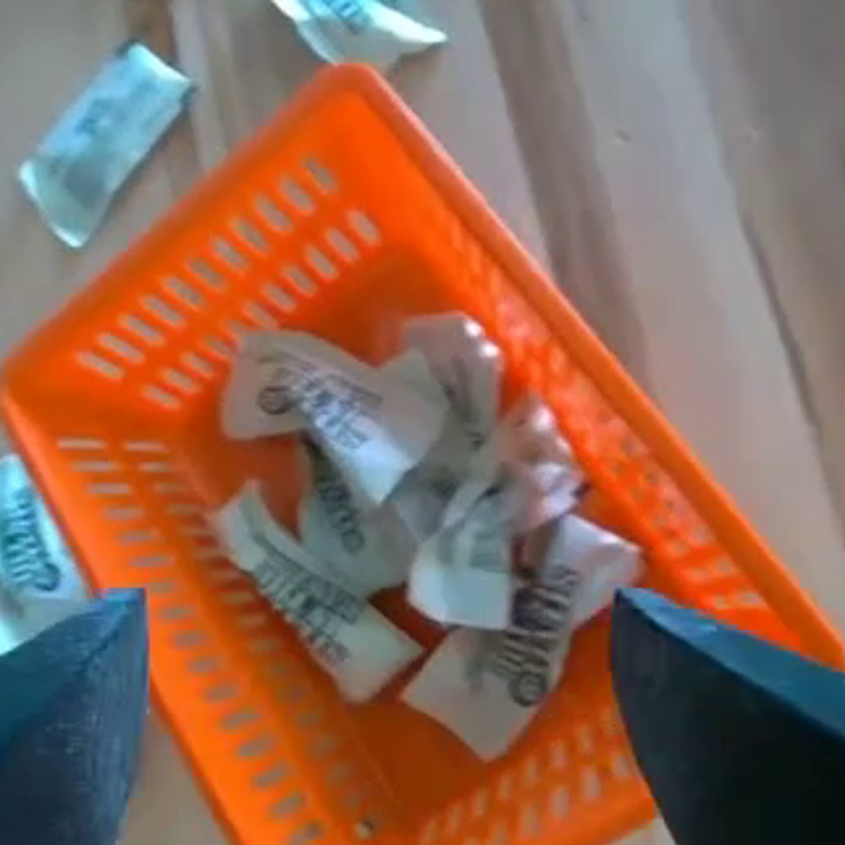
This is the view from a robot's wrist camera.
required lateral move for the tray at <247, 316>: left
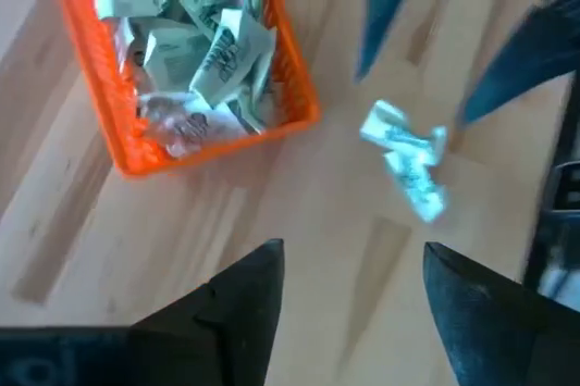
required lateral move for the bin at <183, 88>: left
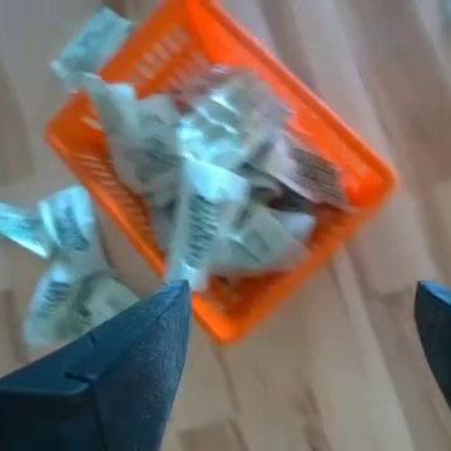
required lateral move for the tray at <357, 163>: right
